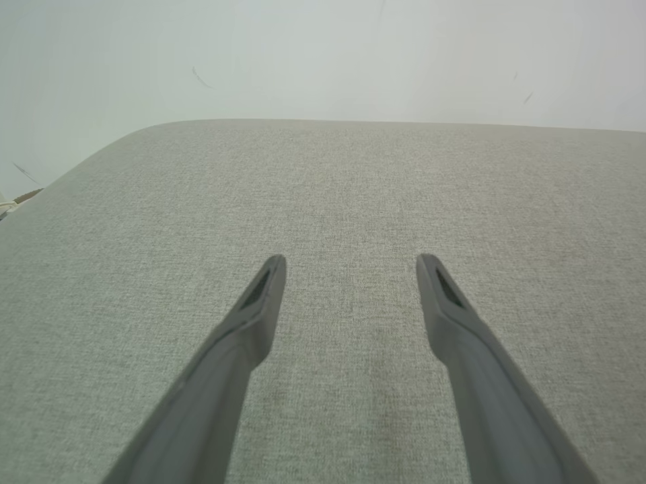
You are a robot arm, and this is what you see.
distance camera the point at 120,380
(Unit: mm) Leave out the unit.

162

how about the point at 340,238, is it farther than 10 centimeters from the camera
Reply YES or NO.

YES.

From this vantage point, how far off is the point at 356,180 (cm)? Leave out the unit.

26.9

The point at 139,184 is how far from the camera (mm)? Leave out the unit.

293

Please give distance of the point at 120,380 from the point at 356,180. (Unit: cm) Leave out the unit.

20.2

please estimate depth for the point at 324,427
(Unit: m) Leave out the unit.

0.142

